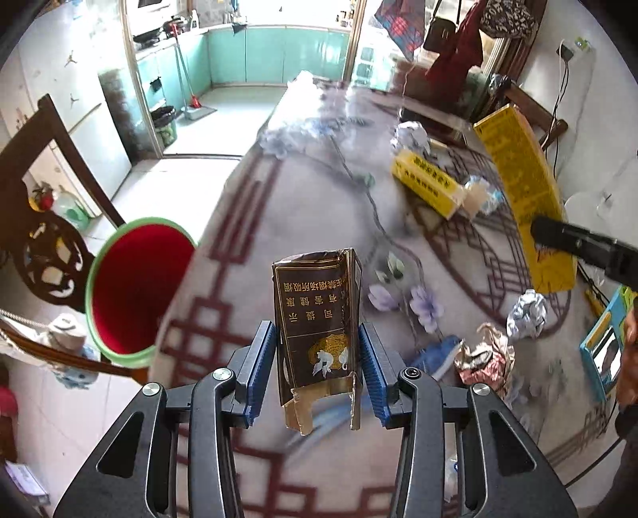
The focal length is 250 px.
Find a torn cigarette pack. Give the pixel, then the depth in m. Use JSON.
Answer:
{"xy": [317, 319], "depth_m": 0.112}

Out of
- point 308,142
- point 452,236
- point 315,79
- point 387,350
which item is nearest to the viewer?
point 387,350

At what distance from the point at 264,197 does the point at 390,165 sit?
0.670 feet

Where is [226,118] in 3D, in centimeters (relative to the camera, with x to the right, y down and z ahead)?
(-73.6, -119.3, 168.6)

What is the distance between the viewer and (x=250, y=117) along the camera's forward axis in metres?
1.699

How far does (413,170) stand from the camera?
0.300 m

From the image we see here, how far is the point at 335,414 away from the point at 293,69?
2723mm

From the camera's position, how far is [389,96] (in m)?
0.524

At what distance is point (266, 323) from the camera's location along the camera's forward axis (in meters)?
0.113

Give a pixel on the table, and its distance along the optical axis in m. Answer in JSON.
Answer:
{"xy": [239, 223], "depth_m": 0.267}

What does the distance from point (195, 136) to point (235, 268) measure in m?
1.825

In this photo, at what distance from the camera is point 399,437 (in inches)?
6.76

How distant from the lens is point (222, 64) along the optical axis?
1.821 metres

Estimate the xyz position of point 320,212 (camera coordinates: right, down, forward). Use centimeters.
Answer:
(0.6, -5.8, 28.5)

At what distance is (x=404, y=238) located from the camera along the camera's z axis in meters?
0.281

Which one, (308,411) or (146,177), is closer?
(308,411)

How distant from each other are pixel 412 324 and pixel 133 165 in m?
1.988

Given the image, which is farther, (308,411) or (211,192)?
(211,192)

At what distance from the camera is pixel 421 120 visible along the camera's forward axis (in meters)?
0.449
